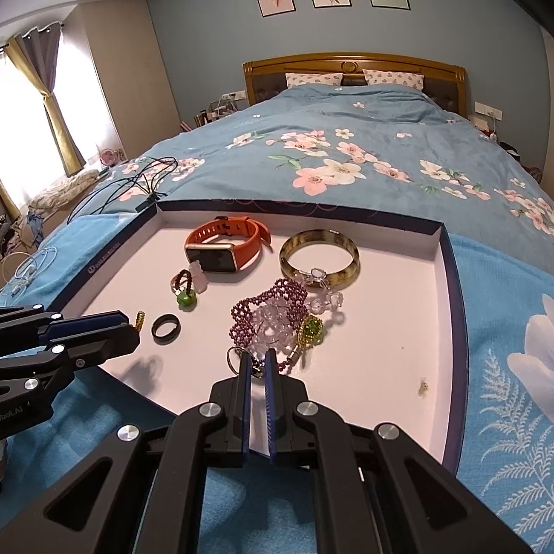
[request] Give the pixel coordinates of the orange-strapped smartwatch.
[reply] (224, 247)
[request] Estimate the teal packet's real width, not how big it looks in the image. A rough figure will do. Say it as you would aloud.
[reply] Teal packet not found
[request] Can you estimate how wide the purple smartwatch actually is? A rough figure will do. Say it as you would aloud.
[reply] Not in the image
